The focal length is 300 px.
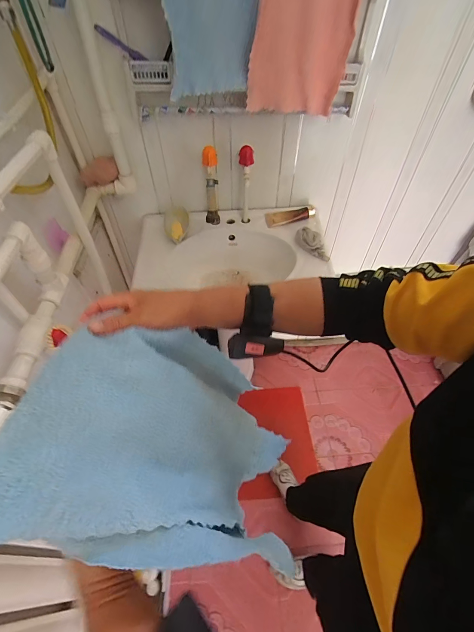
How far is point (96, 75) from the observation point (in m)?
0.73

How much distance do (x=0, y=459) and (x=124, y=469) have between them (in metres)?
0.09

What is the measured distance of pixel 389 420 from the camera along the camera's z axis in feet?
4.43

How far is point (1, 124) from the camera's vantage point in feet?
1.93

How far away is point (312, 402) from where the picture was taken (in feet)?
4.63

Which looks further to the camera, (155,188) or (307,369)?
(307,369)

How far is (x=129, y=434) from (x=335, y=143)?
3.373 feet

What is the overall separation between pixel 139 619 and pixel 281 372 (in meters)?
1.28

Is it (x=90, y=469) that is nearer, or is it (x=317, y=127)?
(x=90, y=469)

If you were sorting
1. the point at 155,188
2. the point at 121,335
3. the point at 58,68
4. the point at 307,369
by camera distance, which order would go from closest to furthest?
the point at 121,335 < the point at 58,68 < the point at 155,188 < the point at 307,369

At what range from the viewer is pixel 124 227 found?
1074 mm

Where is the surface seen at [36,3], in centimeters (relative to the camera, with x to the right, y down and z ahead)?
(-41.6, -64.8, 63.9)

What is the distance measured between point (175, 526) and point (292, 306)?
0.26 metres

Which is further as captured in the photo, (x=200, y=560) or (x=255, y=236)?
(x=255, y=236)

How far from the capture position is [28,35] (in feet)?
1.97

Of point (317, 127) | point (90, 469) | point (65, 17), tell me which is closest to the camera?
point (90, 469)

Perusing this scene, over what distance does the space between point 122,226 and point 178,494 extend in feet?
3.21

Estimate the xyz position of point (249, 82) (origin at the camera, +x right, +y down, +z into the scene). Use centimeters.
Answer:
(3.1, -54.5, 70.6)

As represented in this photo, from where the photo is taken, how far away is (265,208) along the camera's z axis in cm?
107.0

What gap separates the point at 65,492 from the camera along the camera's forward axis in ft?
0.72

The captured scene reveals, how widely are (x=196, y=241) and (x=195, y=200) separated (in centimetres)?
16.0

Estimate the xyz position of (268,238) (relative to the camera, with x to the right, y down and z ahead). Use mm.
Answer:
(106, -259, 1005)

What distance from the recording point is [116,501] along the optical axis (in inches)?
9.61
